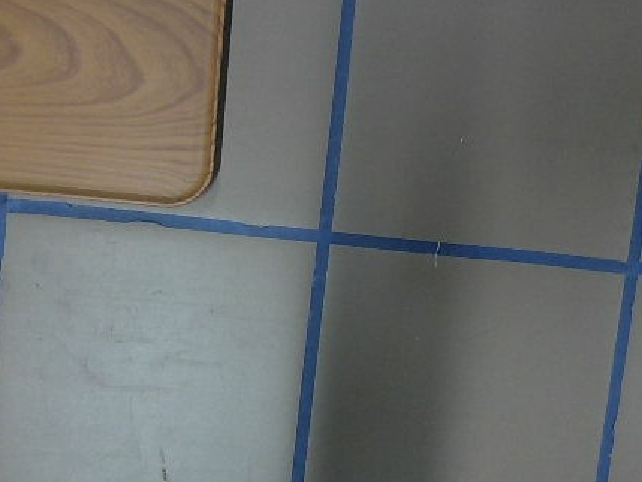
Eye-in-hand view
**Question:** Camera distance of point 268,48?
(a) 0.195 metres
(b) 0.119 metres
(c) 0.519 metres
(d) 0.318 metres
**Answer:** (c) 0.519 metres

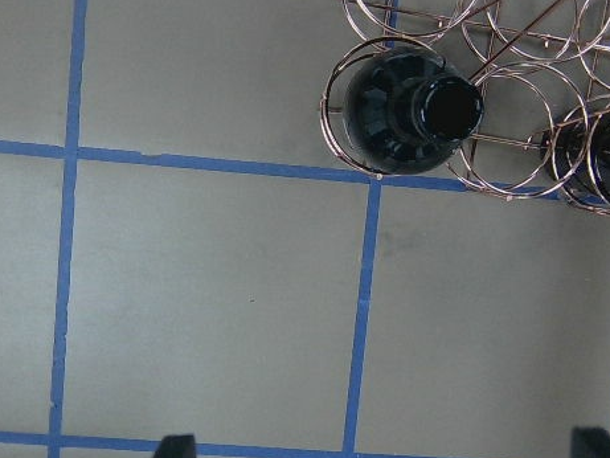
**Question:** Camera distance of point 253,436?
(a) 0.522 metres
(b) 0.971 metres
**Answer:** (a) 0.522 metres

